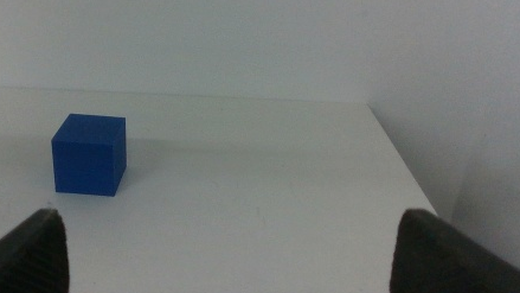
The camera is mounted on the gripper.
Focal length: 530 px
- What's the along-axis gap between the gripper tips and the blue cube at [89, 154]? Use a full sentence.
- Depth-wise, along the approach, the blue cube at [89, 154] lies in front of the fingers by 29.4 centimetres.
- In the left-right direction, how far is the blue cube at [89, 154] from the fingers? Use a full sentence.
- Taken left-right from the claw, the blue cube at [89, 154] is located 9.8 centimetres left.
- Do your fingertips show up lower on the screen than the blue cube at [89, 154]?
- Yes.
